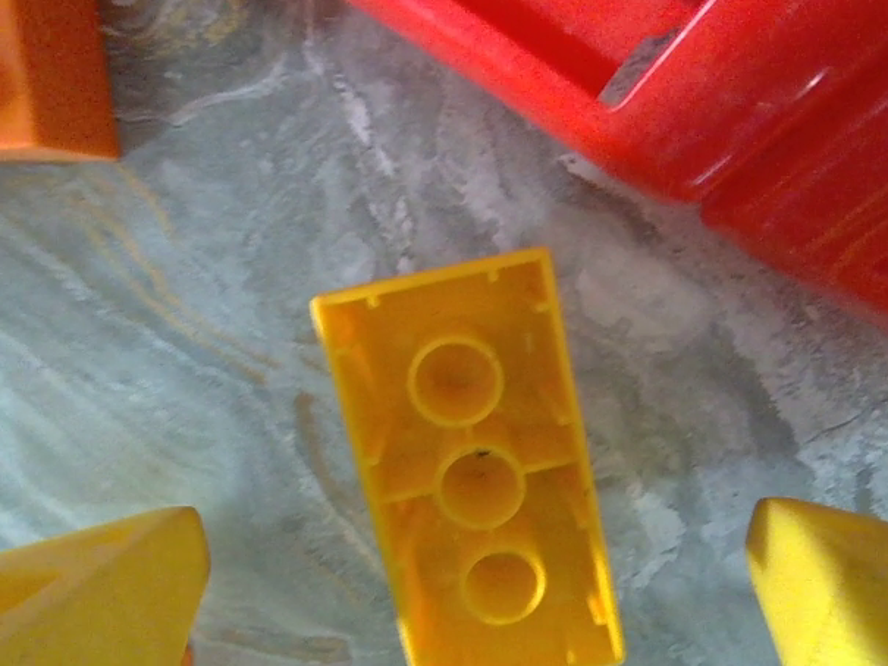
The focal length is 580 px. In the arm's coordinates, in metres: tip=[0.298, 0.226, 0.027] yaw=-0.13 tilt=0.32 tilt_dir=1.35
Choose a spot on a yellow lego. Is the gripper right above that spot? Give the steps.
Yellow lego: at (470, 461)
Spot straight below the gripper: (478, 531)
Error right in the image ≈ -0.001 m
Error up in the image ≈ 0.013 m
Image right, in the arm's axes = (cos(yaw), sin(yaw)) = (cos(-0.13), sin(-0.13)) = (0.992, -0.130)
Image up, in the arm's axes = (-sin(yaw), cos(yaw)) = (0.130, 0.992)
Move = error right * image right + error up * image up = -0.001 * (0.992, -0.130) + 0.013 * (0.130, 0.992) = (0.001, 0.013) m
Target = tip + move = (0.298, 0.226) + (0.001, 0.013) = (0.299, 0.239) m
Distance to move = sqrt(0.001^2 + 0.013^2) = 0.013 m
Lined up (within 0.02 m)? 0.013 < 0.02, so yes
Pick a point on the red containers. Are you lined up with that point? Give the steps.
Red containers: at (763, 109)
Spot straight below the gripper: (478, 531)
Error right in the image ≈ 0.029 m
Error up in the image ≈ 0.059 m
Image right, in the arm's axes = (cos(yaw), sin(yaw)) = (cos(-0.13), sin(-0.13)) = (0.992, -0.130)
Image up, in the arm's axes = (-sin(yaw), cos(yaw)) = (0.130, 0.992)
Move = error right * image right + error up * image up = 0.029 * (0.992, -0.130) + 0.059 * (0.130, 0.992) = (0.036, 0.055) m
Target = tip + move = (0.298, 0.226) + (0.036, 0.055) = (0.334, 0.281) m
Distance to move = sqrt(0.036^2 + 0.055^2) = 0.066 m
Lined up (within 0.02 m)? 0.066 >= 0.02, so no
